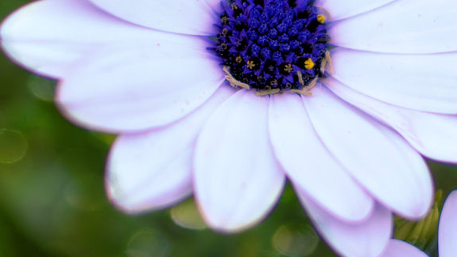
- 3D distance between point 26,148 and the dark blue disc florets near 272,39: 6.9 cm
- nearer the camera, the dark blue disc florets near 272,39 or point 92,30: point 92,30
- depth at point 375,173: 11.8 cm
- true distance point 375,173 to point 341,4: 2.7 cm
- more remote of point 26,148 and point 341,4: point 26,148
